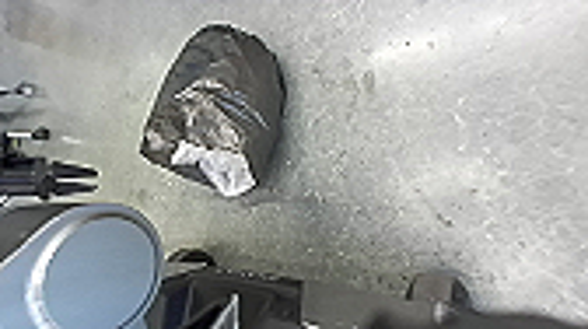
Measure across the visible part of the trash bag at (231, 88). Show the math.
Actual size ≈ 35.4 cm
Edge pixels: (191, 175), (255, 39)
Size in the image = √((255 − 191)² + (175 − 39)²) = 150 px
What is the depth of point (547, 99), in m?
0.465
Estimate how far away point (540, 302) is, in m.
0.456
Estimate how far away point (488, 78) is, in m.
0.512
